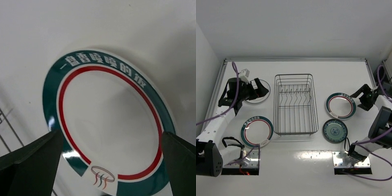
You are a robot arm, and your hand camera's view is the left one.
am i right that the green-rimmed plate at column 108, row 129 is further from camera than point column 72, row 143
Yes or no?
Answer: no
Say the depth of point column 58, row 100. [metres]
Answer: 0.283 metres
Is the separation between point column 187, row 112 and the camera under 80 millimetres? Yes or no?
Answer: no
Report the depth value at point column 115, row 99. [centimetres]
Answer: 22.9 centimetres
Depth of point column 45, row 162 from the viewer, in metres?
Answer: 0.114 metres
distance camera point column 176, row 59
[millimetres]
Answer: 172 millimetres
